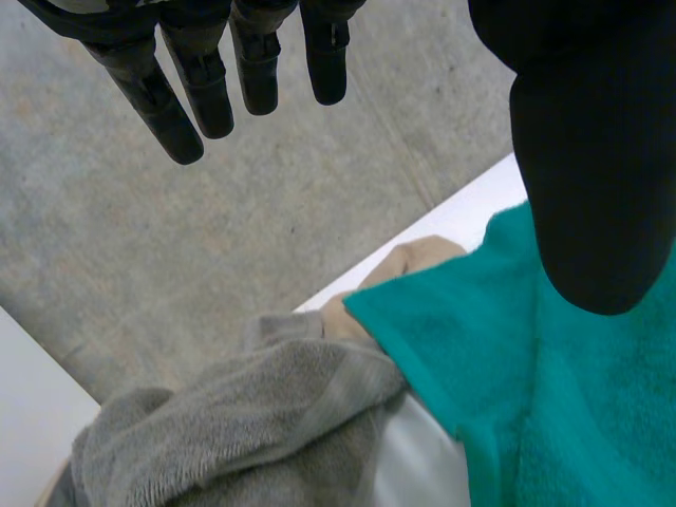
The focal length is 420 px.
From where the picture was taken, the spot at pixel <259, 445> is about 23.4 centimeters away.
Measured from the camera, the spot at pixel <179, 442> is 23.3 centimeters away.
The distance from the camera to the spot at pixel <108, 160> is 50.3 centimeters.
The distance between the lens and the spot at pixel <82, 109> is 48.0 centimeters.
